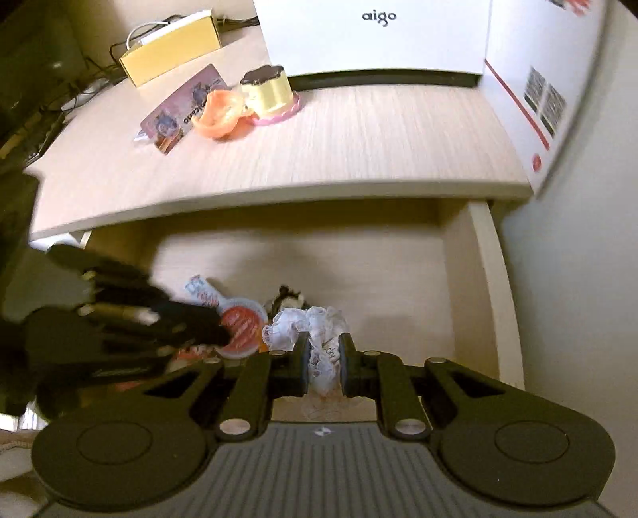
i need the depth for the yellow box at column 172, row 48
That's 416 mm.
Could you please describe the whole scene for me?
A black gripper reaches into an open, pale wooden drawer and is at a crumpled, whitish, see-through item, with a few small items nearby. Above the drawer, a light wood-topped desk holds a yellow box, a printed flat packet, an orange item, a small yellow item with a dark top and a large white box. Another dark robotic gripper can be seen at the left.
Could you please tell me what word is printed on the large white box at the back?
The word "aigo" is printed on it.
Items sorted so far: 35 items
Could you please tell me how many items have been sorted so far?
So far, 35 items have been sorted.
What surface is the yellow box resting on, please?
It is resting on a pale, wood-grained desktop.
Quick one: depth of the printed flat packet at column 179, row 111?
It's 247 mm away.
